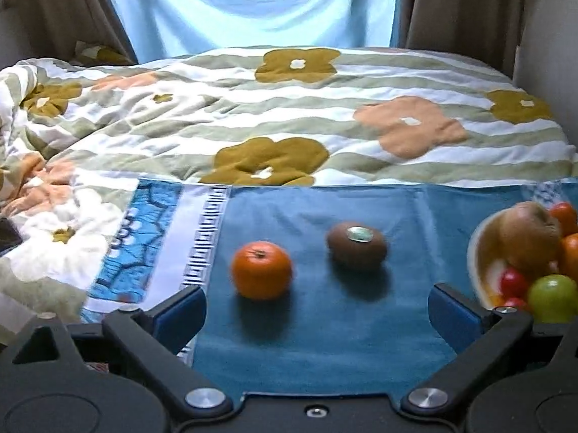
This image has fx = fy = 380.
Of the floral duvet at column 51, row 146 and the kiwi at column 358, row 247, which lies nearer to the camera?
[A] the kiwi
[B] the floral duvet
[A] the kiwi

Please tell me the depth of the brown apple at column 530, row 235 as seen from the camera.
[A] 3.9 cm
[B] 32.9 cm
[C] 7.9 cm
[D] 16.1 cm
[B] 32.9 cm

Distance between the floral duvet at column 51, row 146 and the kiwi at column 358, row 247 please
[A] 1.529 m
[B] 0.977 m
[B] 0.977 m

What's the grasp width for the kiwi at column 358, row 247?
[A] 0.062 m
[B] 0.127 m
[A] 0.062 m

